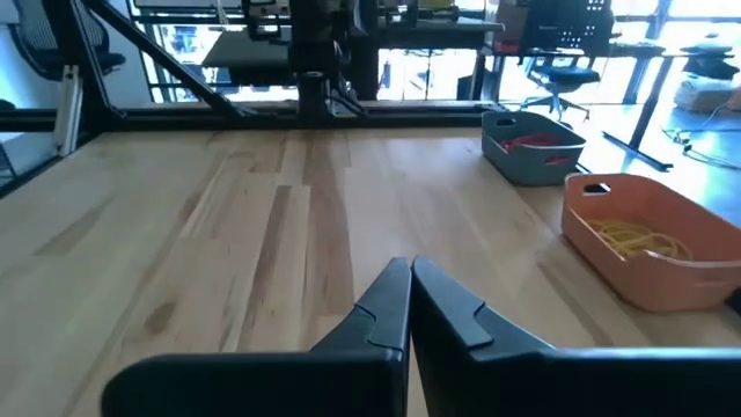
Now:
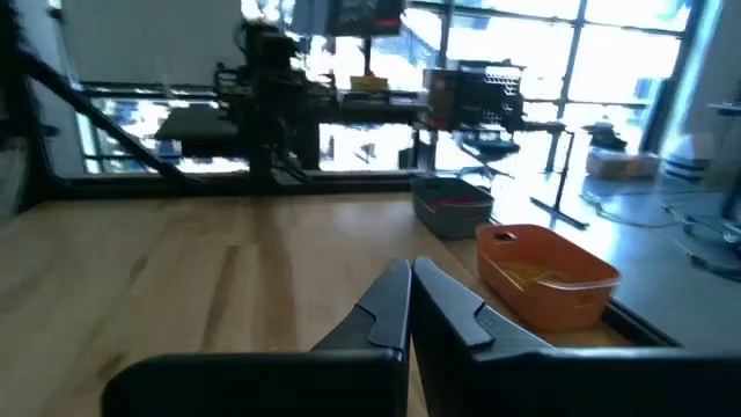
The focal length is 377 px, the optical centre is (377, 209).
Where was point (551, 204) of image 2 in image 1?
[628, 141]
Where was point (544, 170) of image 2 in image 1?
[622, 101]
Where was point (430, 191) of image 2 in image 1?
[502, 128]
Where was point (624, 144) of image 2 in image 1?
[734, 70]
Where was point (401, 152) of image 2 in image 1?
[461, 80]
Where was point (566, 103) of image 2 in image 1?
[667, 21]
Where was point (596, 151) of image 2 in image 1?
[693, 78]
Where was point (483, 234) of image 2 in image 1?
[571, 184]
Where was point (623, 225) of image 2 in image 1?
[714, 167]
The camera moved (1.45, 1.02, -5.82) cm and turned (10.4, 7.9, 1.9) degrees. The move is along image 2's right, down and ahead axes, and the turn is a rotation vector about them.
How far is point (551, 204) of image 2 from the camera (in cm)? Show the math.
In image 1: (628, 141)
Lens distortion: small
Without the rotation = (628, 141) rotated by (-10.4, -7.9, -1.9) degrees = (554, 206)
Disparity in x = 554 − 551 = 3 px, too small to triangulate
Estimated depth ≈ 346.2 cm
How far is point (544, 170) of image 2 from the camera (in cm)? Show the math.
In image 1: (622, 101)
Lens distortion: small
Without the rotation = (622, 101) rotated by (-10.4, -7.9, -1.9) degrees = (545, 171)
Disparity in x = 545 − 544 = 1 px, too small to triangulate
Estimated depth ≈ 415.3 cm
